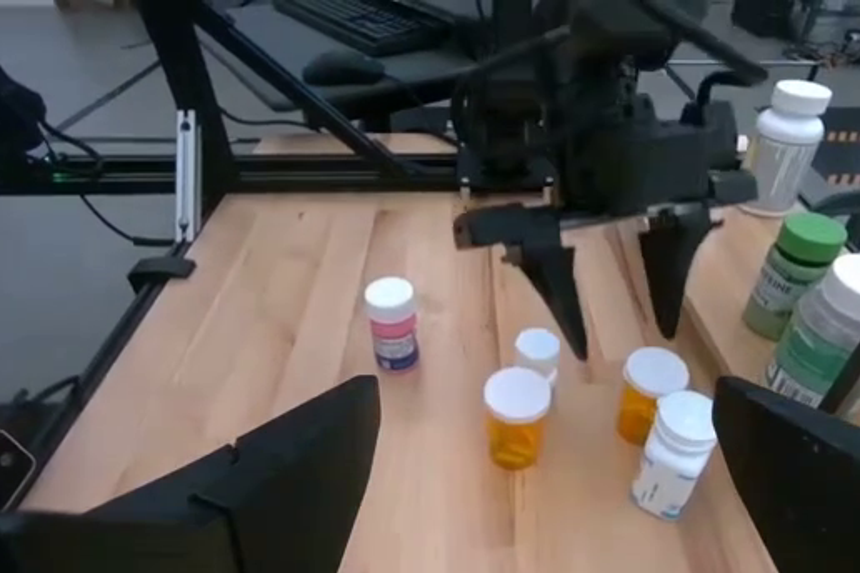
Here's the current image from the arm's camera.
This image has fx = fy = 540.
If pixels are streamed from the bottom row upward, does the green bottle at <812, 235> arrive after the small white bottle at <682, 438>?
yes
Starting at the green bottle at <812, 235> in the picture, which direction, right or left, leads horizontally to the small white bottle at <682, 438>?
left
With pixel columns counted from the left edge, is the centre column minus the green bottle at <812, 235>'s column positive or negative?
negative
